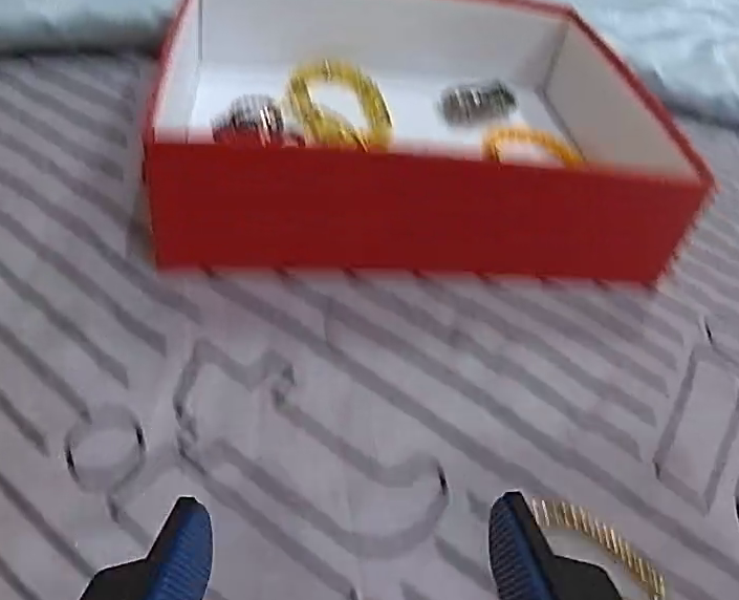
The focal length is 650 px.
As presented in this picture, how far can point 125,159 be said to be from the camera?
29.1 centimetres

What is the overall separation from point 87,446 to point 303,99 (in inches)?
8.93

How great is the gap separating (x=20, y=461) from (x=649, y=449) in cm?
22.4

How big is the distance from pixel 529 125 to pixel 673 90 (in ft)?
0.453

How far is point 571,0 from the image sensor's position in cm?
46.2

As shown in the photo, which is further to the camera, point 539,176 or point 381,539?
point 539,176

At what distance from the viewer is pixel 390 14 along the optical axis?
0.357m

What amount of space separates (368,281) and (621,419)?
11.4 cm

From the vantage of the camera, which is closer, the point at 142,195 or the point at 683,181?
the point at 683,181

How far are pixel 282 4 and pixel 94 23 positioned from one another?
0.114 metres

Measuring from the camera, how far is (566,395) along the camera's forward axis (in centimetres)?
23.7

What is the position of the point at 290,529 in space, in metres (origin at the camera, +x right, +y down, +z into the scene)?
(-0.024, 0.069, 0.186)

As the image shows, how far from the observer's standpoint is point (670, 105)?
42.1 centimetres

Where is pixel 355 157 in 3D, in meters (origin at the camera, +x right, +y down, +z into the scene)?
(-0.004, -0.048, 0.216)

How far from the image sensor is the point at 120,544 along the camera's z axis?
0.562 feet

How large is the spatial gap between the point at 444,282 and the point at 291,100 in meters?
0.148

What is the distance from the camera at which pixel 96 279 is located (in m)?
0.238

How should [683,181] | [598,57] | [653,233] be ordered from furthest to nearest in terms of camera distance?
[598,57] > [653,233] > [683,181]

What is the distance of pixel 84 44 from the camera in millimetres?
346

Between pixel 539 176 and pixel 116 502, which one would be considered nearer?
pixel 116 502

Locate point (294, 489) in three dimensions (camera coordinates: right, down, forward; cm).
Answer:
(-2.3, 5.9, 19.5)

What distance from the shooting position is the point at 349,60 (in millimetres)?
375

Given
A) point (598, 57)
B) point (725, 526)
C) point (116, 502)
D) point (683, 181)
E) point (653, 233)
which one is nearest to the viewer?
point (116, 502)
